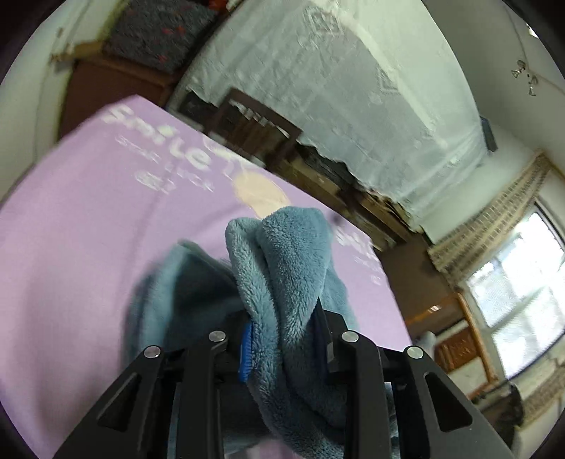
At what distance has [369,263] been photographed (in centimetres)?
63.8

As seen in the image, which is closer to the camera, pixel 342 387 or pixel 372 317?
pixel 342 387

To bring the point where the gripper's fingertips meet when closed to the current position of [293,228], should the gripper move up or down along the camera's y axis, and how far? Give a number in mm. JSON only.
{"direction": "up", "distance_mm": 41}

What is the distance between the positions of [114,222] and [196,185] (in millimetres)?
155

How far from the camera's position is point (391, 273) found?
5.317 feet

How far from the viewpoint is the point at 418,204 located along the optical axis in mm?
1355

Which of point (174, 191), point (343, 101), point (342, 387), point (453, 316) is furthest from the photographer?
point (453, 316)

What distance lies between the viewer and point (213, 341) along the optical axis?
0.240 ft

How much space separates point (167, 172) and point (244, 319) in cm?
28.7

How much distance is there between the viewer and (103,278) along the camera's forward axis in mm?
149

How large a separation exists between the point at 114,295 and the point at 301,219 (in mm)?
177

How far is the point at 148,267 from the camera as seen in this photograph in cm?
19.2

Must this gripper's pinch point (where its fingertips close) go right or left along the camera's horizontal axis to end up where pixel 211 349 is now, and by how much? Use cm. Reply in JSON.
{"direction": "left", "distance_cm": 2.6}

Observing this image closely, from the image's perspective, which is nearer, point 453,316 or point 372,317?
point 372,317

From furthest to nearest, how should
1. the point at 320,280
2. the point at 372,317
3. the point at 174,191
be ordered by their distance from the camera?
the point at 372,317
the point at 174,191
the point at 320,280

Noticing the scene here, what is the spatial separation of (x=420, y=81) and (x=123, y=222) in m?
1.38

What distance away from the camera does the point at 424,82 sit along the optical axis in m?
0.77

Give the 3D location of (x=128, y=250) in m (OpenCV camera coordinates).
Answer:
(-0.161, 0.011, 0.184)

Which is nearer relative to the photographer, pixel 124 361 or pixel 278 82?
pixel 124 361

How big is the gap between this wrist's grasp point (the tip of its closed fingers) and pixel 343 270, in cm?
38.5

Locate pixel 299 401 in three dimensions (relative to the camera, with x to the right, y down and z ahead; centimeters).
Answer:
(0.7, 7.0, 7.5)

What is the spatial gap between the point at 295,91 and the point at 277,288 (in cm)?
95.2

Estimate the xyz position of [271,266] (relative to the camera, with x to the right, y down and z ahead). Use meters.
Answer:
(-0.006, 0.014, 0.110)

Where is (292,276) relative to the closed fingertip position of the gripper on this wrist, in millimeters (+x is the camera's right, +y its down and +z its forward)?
(5, -17, -25)

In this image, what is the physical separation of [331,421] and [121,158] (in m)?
0.36

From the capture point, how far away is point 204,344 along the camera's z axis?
0.232 ft

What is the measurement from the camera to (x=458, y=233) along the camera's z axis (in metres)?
1.26
